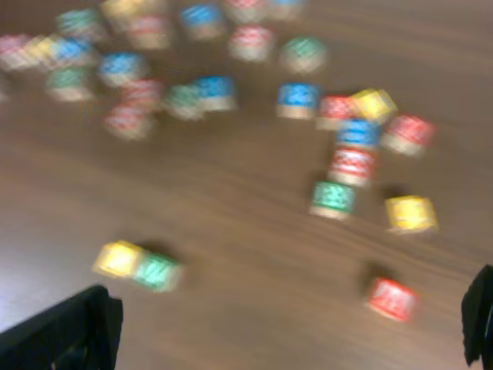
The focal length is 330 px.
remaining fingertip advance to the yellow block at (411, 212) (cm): 24
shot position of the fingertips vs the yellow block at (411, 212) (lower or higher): lower
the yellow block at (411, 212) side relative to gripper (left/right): right
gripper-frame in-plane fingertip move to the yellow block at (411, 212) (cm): right: 14, down: 10
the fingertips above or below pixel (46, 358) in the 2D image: above
